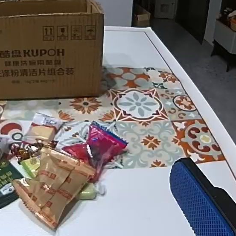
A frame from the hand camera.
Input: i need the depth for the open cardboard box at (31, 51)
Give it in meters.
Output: Approx. 0.384 m.
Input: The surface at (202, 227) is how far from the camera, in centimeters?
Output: Approx. 8.9 cm.
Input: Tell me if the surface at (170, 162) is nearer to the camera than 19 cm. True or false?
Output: False.
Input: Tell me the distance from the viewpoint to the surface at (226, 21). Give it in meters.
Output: Approx. 2.283 m.
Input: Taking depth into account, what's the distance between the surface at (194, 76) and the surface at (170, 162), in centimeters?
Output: Approx. 199.4 cm.
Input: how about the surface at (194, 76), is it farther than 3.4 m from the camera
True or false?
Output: False.
